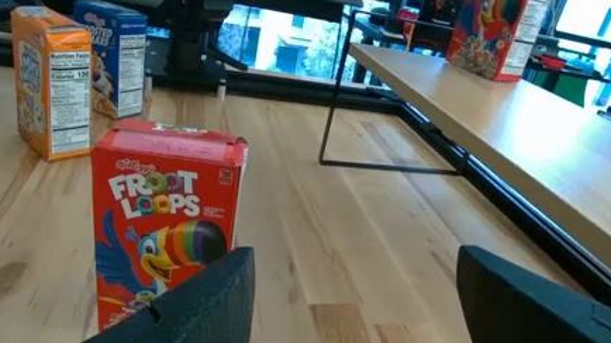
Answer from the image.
Aligning the claw with the orange box at pixel (51, 42) in the end effector's frame takes twenty-four centimetres to the left and three centimetres up.
The gripper's remaining advance to be level with the red box at pixel (166, 170) is twelve centimetres.
The lateral move that lines the hand up with the red box at pixel (166, 170) is nine centimetres to the left.
